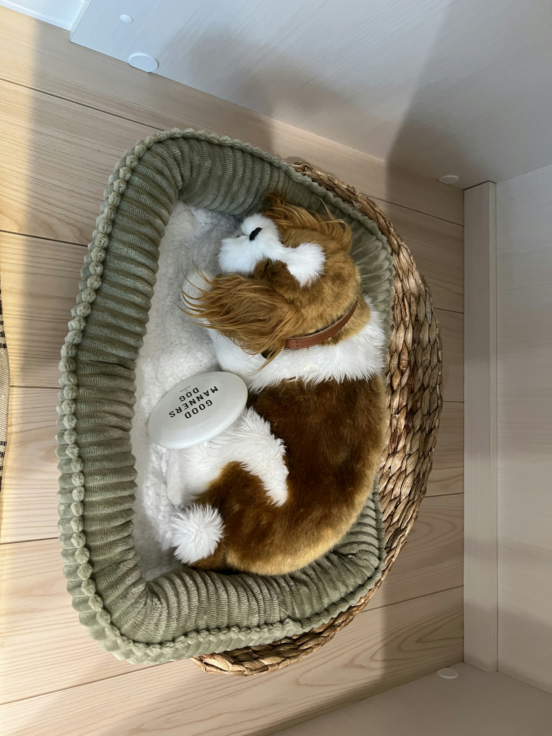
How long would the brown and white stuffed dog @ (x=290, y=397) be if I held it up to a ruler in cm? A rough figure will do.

25 cm

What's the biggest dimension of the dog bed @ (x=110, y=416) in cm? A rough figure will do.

34 cm

